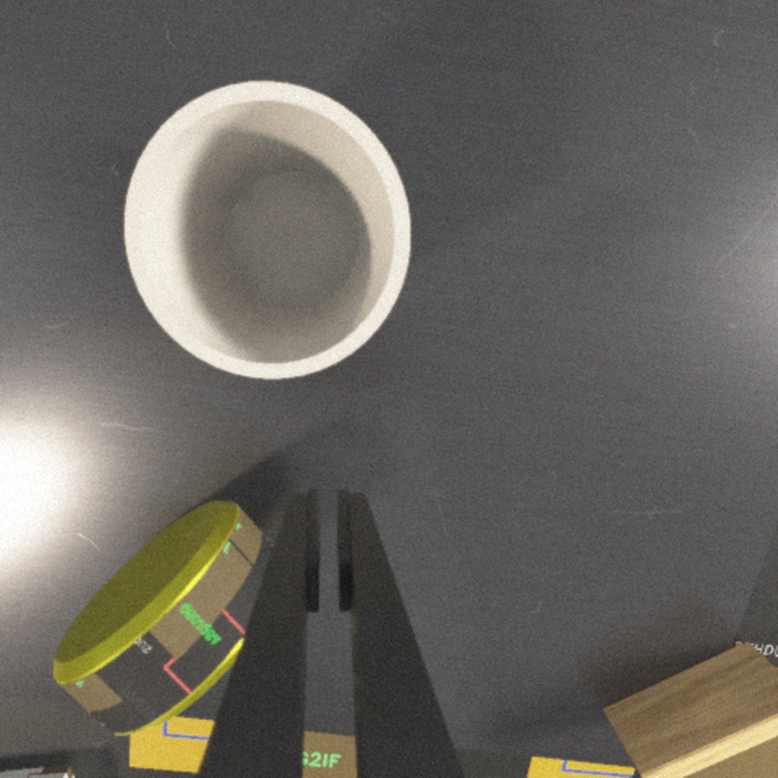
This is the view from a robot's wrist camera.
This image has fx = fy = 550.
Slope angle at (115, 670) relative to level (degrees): 0
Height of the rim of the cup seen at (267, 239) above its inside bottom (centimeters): 7.8
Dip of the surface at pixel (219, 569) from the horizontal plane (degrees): 59
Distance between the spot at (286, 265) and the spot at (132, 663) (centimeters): 15.0
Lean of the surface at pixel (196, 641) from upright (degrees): 59
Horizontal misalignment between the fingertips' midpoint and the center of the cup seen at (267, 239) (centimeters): 6.3
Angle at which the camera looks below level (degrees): 75
